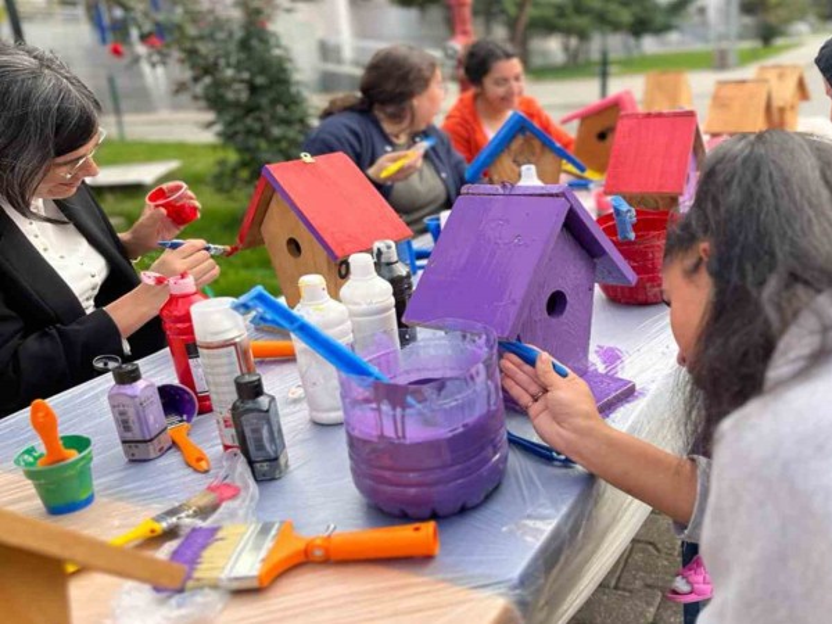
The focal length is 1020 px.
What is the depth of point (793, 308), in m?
0.730
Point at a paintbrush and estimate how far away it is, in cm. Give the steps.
Location: (290, 551)
Edge pixels: (174, 559), (437, 537)
Span in the image = √((437 − 174)² + (559 − 537)²) = 264 px
Physical span ≈ 21.9 cm
Depth = focal length × physical span / span in the image = 1020 × 21.9 / 264 = 84.6 cm
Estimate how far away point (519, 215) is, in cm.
107.3
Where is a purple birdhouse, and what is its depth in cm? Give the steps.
Location: (524, 273)
Edge pixels: (447, 223), (633, 384)
Span in the image = √((633 − 447)² + (384 − 223)²) = 246 px
Physical span ≈ 25.9 cm
Depth = focal length × physical span / span in the image = 1020 × 25.9 / 246 = 107.4 cm
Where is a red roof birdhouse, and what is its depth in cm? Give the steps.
Location: (316, 219)
Edge pixels: (239, 232), (390, 207)
Span in the image = √((390 − 239)² + (232 − 207)²) = 153 px
Physical span ≈ 20.8 cm
Depth = focal length × physical span / span in the image = 1020 × 20.8 / 153 = 138.7 cm
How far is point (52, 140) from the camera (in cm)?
128.4
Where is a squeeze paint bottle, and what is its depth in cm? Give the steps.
Location: (222, 358)
Edge pixels: (217, 297), (230, 448)
Span in the image = √((230 − 217)² + (448 − 297)²) = 152 px
Physical span ≈ 15.1 cm
Depth = focal length × physical span / span in the image = 1020 × 15.1 / 152 = 101.3 cm
